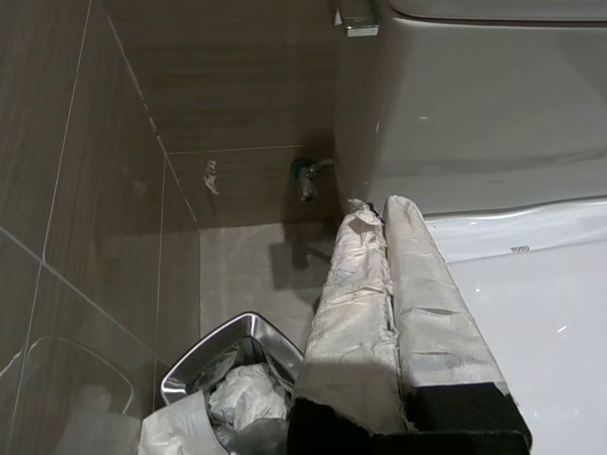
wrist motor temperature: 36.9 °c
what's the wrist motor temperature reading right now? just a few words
36.9 °c
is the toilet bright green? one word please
no
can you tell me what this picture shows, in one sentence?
a gripper with two fingers wrapped in worn white tape is reaching into a bathroom corner beside a white toilet, with a metal trash bin on the floor and brown tiled walls.
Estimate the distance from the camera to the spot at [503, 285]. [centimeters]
47.7 centimeters
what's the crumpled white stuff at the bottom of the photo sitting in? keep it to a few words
a shiny metal bin
